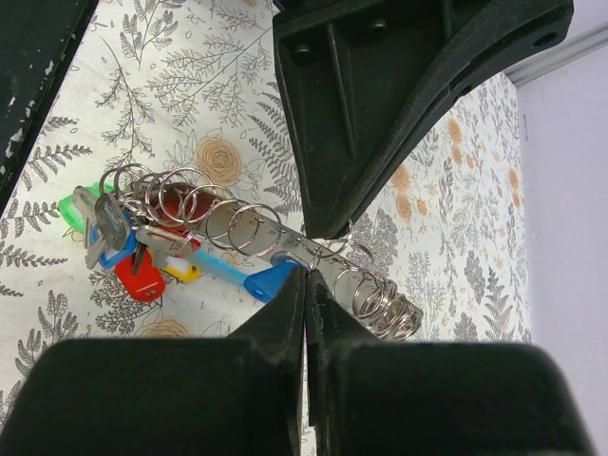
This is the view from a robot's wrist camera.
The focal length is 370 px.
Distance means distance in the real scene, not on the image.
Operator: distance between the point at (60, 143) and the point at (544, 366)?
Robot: approx 0.268 m
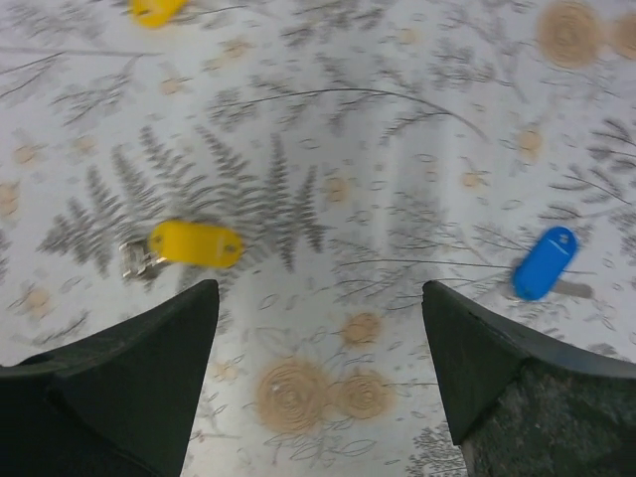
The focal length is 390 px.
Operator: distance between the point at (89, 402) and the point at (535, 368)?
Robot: approx 0.082 m
